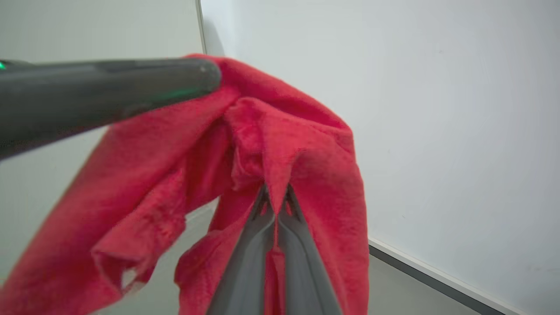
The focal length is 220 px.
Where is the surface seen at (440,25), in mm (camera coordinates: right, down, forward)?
(254, -234, 320)

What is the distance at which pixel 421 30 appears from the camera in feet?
1.109

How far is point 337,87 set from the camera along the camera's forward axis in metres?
0.456

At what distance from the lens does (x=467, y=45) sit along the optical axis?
1.020 ft

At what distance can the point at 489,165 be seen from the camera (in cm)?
34.0

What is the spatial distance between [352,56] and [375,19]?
6.9 cm

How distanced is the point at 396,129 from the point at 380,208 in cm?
18.0

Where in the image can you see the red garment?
(306, 145)

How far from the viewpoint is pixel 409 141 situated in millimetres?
402

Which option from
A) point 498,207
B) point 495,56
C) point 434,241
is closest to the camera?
point 495,56

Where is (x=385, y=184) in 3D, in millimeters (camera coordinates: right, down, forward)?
(228, 22, 457)

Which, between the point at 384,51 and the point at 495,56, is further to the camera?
the point at 384,51

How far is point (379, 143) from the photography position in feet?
1.433

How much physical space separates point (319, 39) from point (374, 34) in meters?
0.115

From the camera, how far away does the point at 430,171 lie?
15.51 inches

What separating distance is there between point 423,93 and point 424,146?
3.68 inches

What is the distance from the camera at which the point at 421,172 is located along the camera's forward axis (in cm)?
40.5

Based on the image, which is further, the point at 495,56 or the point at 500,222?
the point at 500,222
